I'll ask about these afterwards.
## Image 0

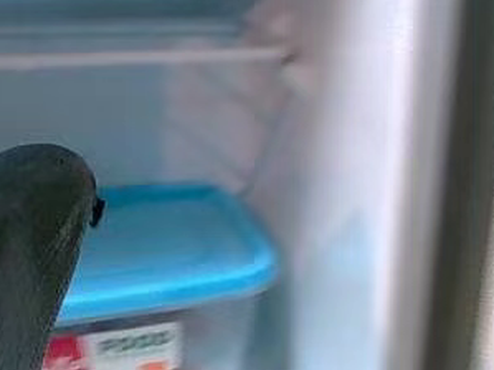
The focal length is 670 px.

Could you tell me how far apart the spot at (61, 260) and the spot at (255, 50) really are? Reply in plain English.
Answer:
0.257 metres
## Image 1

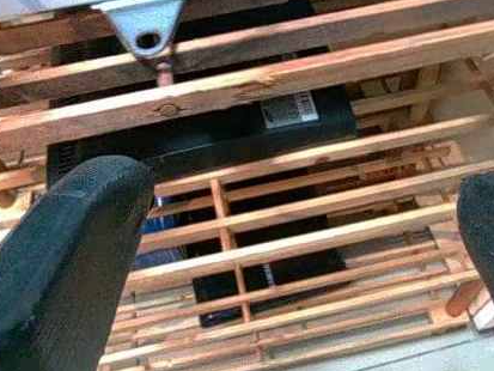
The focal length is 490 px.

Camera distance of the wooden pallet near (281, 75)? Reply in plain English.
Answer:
Roughly 0.220 metres.
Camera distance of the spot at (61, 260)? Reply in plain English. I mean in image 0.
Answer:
Roughly 0.090 metres from the viewpoint.
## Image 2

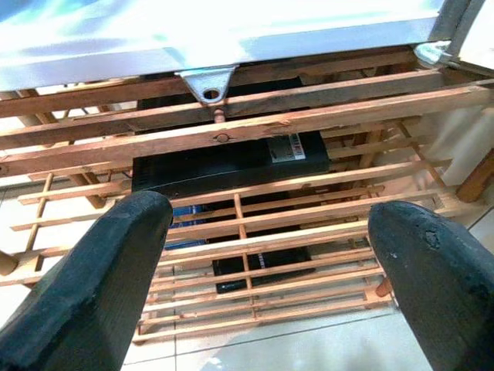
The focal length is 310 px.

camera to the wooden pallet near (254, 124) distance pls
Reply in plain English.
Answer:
Depth: 0.226 metres.
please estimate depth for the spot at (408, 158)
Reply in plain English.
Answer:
Close to 0.509 metres.
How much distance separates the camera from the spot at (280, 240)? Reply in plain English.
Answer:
0.393 metres from the camera.
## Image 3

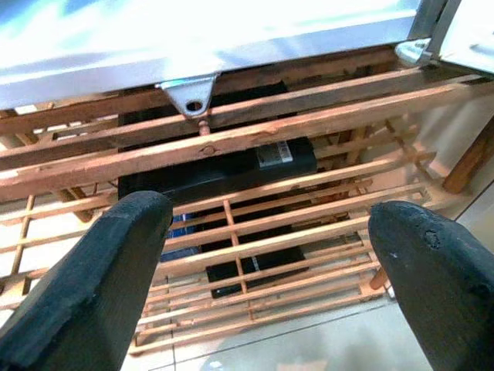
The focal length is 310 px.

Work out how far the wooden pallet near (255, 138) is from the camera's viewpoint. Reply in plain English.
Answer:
0.226 metres from the camera.
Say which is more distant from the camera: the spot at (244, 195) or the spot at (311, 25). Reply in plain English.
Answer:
The spot at (244, 195) is the farther one.
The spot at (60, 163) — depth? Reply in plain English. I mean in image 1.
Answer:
About 0.399 metres from the camera.
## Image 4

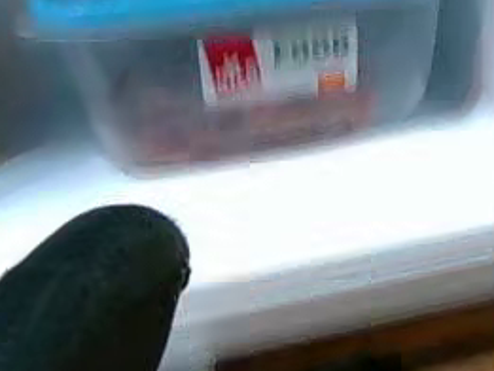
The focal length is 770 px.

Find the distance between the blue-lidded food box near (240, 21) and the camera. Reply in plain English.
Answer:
Maybe 0.299 metres.
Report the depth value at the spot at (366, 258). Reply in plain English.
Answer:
Depth: 0.268 metres.
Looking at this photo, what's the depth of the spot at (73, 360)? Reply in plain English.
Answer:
Roughly 0.070 metres.
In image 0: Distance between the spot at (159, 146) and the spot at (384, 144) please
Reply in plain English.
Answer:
0.225 metres
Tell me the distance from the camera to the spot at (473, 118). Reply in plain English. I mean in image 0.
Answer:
The camera is 0.202 metres from the spot at (473, 118).
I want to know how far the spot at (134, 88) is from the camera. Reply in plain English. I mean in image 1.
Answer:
It's 0.248 metres away.
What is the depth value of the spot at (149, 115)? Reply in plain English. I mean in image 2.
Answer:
Roughly 0.240 metres from the viewpoint.
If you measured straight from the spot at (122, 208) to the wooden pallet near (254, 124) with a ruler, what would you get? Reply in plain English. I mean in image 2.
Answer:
Looks like 0.159 metres.
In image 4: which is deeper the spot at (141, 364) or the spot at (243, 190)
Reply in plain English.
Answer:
Farther: the spot at (243, 190)
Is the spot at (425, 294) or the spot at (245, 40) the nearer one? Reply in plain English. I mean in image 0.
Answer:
I'd say the spot at (425, 294).
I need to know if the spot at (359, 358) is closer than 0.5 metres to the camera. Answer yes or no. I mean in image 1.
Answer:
no
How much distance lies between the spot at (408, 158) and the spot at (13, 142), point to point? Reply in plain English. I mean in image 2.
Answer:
Around 0.520 metres, point to point.
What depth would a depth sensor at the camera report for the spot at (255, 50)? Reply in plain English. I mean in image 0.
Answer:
That's 0.333 metres.
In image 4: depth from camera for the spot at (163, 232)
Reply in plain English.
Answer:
The spot at (163, 232) sits about 0.098 metres away.
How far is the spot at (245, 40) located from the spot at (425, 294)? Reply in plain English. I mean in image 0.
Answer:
About 0.173 metres apart.
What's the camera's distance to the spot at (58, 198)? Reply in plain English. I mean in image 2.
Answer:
About 0.456 metres.
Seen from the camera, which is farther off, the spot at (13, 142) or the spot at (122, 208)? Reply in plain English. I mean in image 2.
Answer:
I'd go with the spot at (13, 142).
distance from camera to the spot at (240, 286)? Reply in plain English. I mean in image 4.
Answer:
Somewhere near 0.264 metres.
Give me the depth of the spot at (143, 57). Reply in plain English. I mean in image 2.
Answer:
I'd say 0.240 metres.
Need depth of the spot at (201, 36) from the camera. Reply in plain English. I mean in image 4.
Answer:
I'd say 0.301 metres.
